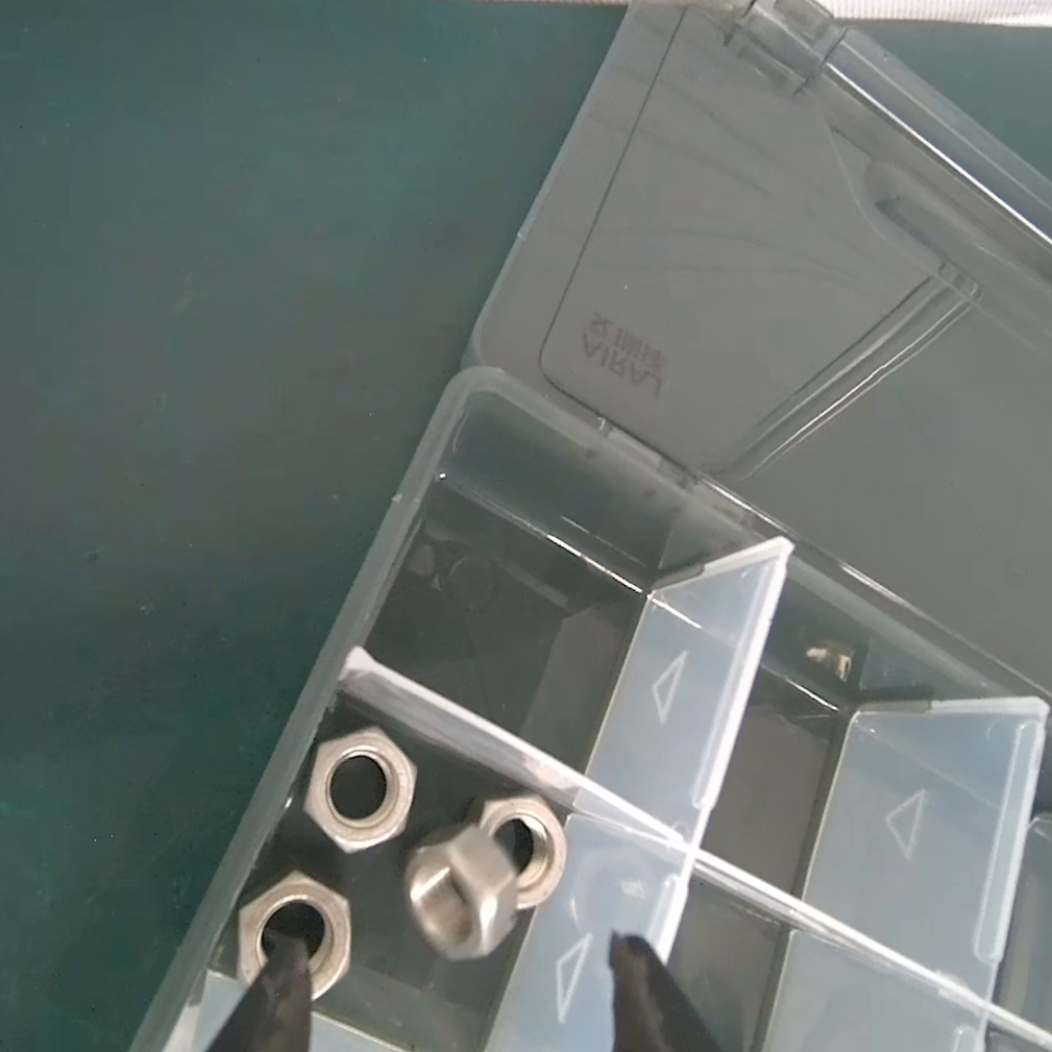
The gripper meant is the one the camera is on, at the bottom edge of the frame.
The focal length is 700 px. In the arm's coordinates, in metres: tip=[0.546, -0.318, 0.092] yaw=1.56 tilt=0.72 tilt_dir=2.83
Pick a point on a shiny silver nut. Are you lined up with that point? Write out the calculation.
Shiny silver nut: pixel (460, 869)
Going straight down, the gripper lands at: (373, 896)
Gap right in the picture ≈ 0.018 m
Gap up in the picture ≈ 0.006 m
Picture right, in the arm's axes = (cos(yaw), sin(yaw)) = (cos(1.56), sin(1.56)) = (0.011, 1.000)
Picture up, in the arm's axes = (-sin(yaw), cos(yaw)) = (-1.000, 0.011)
Move = gap right · picture right + gap up · picture up = 0.018 · (0.011, 1.000) + 0.006 · (-1.000, 0.011) = (-0.006, 0.018) m
Goal = tip + move = (0.546, -0.318) + (-0.006, 0.018) = (0.540, -0.300) m
Length of the move = √((-0.006)² + 0.018²) = 0.019 m
Lined up (within 0.02 m)? 0.019 < 0.02, so yes
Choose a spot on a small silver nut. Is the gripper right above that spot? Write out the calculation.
Small silver nut: pixel (356, 830)
Going straight down, the gripper lands at: (373, 896)
Gap right in the picture ≈ -0.005 m
Gap up in the picture ≈ 0.015 m
Picture right, in the arm's axes = (cos(yaw), sin(yaw)) = (cos(1.56), sin(1.56)) = (0.011, 1.000)
Picture up, in the arm's axes = (-sin(yaw), cos(yaw)) = (-1.000, 0.011)
Move = gap right · picture right + gap up · picture up = -0.005 · (0.011, 1.000) + 0.015 · (-1.000, 0.011) = (-0.015, -0.005) m
Goal = tip + move = (0.546, -0.318) + (-0.015, -0.005) = (0.531, -0.323) m
Length of the move = √((-0.015)² + (-0.005)²) = 0.016 m
Lined up (within 0.02 m)? 0.016 < 0.02, so yes
